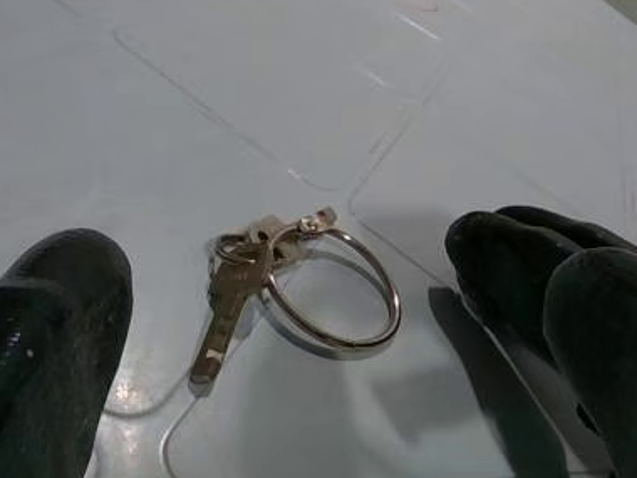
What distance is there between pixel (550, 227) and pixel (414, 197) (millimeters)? 58mm
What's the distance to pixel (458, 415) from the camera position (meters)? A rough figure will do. 0.16m
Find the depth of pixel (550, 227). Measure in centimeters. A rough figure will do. 19cm
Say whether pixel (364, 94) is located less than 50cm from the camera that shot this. yes
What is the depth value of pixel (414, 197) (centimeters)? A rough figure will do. 23cm
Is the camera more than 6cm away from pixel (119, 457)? yes
